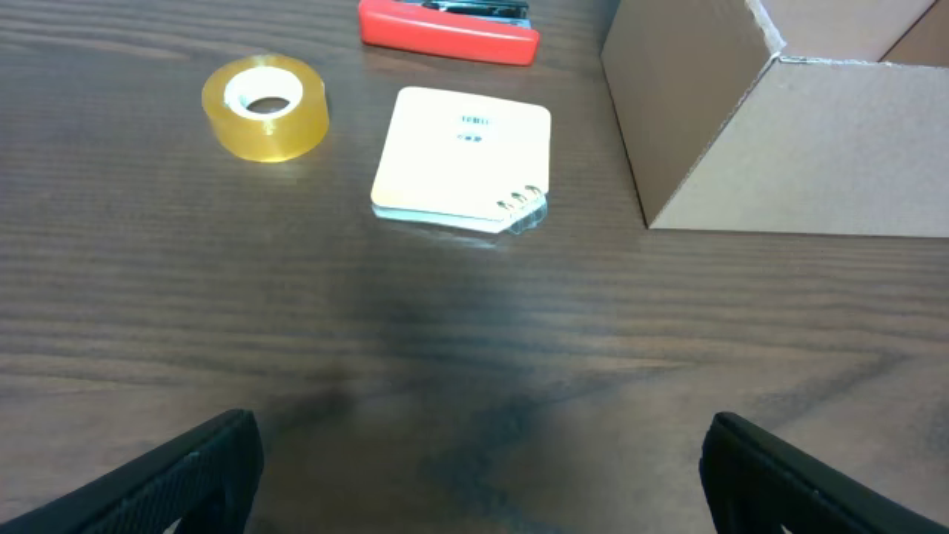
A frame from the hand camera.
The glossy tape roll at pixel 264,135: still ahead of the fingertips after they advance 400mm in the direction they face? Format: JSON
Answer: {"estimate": false}
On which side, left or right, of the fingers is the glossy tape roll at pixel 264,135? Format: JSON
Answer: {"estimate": "left"}
